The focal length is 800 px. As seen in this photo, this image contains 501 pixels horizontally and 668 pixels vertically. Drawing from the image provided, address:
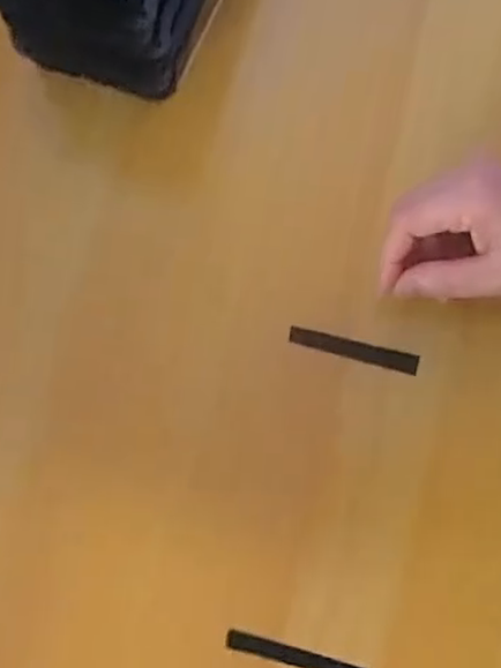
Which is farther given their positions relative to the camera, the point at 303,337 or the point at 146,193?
the point at 146,193

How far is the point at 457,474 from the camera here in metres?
0.418

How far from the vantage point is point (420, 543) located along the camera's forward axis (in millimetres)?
413

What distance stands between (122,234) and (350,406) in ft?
0.580

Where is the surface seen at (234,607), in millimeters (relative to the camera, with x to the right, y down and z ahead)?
(-8, 144, 414)

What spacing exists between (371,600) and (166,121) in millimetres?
307

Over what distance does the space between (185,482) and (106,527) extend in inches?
1.89

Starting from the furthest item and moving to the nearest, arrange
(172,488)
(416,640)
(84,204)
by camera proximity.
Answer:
(84,204), (172,488), (416,640)

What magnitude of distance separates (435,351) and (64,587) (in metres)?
0.236

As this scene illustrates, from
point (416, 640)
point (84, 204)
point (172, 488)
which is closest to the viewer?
point (416, 640)

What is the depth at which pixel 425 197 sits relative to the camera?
404mm

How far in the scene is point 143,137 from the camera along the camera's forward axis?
19.78 inches

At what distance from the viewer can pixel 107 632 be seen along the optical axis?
0.412 m

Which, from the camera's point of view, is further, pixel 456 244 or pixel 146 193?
pixel 146 193

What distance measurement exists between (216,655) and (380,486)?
122 millimetres

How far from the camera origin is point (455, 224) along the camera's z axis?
401 millimetres

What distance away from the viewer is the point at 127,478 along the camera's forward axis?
439 mm

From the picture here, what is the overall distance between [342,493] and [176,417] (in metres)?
0.101

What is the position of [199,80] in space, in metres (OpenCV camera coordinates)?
(-0.031, -0.154, 0.502)

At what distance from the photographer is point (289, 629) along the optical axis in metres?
0.409

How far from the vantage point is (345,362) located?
44.1 cm

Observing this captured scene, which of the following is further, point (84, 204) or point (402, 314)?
point (84, 204)

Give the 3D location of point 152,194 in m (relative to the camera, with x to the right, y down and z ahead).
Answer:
(-0.060, -0.085, 0.505)
